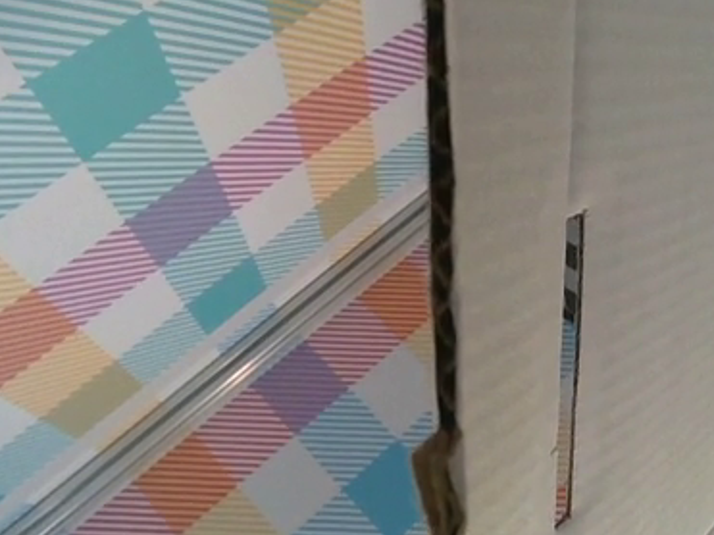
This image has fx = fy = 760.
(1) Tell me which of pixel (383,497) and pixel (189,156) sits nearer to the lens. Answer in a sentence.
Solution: Pixel (189,156) is nearer the lens.
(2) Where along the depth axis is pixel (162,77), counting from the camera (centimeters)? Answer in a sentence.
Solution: It's about 56.6 centimetres away.
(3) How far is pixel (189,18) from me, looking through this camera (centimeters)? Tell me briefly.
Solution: 54.4 centimetres, roughly.
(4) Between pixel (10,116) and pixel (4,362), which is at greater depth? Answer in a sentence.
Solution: Pixel (4,362) is farther.
